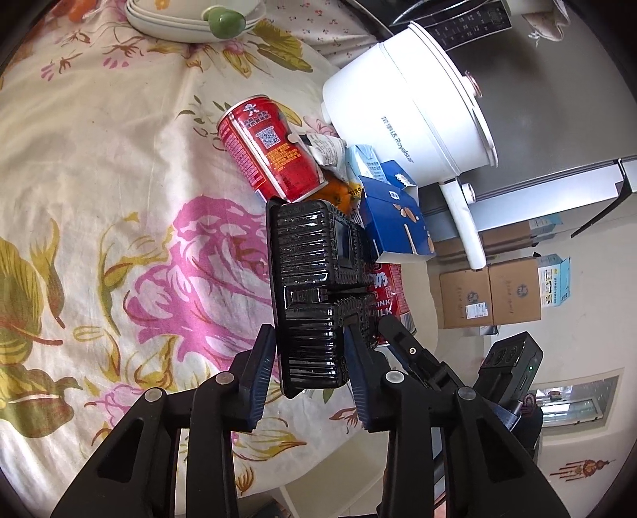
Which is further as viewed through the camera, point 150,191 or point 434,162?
point 434,162

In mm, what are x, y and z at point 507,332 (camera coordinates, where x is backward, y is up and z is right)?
(-2022, -691, 2164)

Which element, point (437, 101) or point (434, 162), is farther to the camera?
point (434, 162)

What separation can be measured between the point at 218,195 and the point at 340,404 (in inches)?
8.21

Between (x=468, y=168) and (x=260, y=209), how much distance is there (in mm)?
275

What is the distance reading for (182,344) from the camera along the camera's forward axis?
5.44 inches

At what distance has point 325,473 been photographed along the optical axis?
0.22m

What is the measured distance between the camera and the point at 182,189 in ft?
0.48

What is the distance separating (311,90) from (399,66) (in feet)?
0.44

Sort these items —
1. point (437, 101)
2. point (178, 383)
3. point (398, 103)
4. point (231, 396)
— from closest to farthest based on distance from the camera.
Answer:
point (231, 396)
point (178, 383)
point (437, 101)
point (398, 103)

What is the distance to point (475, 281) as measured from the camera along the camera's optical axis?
113.4 cm

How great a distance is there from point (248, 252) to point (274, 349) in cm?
9.8

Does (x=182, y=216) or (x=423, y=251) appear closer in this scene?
(x=182, y=216)

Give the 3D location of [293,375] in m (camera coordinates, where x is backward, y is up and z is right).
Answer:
(-0.107, -0.049, -0.008)

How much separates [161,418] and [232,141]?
167 millimetres

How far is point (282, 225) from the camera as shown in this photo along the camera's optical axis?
4.55 inches

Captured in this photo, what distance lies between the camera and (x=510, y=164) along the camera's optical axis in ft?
1.16

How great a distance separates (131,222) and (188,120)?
9.1 cm

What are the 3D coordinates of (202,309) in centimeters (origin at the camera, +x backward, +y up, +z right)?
(-14.5, -2.5, -6.9)

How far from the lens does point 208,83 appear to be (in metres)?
0.17

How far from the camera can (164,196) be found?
14.3 cm

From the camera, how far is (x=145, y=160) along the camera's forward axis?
0.13 meters

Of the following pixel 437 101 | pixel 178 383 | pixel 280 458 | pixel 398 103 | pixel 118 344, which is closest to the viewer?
pixel 118 344
